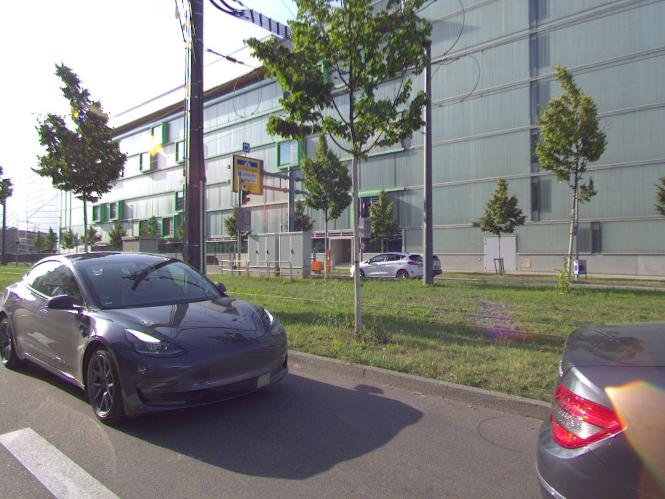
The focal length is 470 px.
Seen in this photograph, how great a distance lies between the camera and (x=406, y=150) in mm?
43463

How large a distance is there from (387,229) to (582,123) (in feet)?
81.7

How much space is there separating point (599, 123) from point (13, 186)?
24471 mm

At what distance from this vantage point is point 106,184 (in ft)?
46.0

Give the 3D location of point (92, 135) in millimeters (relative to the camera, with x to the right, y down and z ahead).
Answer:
(-7059, -3258, 13534)

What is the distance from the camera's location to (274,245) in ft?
77.0

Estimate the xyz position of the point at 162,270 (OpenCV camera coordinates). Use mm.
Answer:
(-2276, 277, 6212)

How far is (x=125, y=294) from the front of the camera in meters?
5.69

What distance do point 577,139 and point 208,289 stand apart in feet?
42.3

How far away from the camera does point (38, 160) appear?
12.8m

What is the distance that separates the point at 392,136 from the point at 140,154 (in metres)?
77.5

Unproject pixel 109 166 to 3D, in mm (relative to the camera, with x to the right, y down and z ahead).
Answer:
(-6707, -2418, 13862)

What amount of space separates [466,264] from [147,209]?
55.8m

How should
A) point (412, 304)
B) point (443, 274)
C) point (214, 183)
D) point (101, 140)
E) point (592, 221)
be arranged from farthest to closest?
point (214, 183) → point (592, 221) → point (443, 274) → point (101, 140) → point (412, 304)

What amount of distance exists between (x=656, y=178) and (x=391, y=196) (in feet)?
67.6

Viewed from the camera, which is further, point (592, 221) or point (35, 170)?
point (592, 221)

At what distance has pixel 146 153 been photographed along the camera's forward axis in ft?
245

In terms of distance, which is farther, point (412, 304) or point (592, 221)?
point (592, 221)

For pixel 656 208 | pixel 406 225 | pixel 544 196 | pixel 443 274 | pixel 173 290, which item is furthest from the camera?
pixel 406 225

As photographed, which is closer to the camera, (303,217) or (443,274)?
(443,274)

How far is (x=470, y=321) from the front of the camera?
9401 mm

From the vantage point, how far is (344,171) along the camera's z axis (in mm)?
21467

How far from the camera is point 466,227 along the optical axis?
3948 cm
